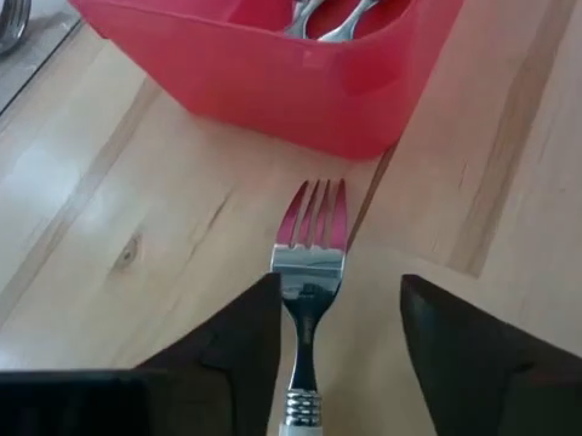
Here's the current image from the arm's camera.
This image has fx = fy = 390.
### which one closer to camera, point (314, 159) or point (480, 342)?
Point (480, 342).

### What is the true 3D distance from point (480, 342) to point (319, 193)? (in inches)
Approx. 3.7 inches.

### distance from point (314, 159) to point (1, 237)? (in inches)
Approx. 5.9 inches.

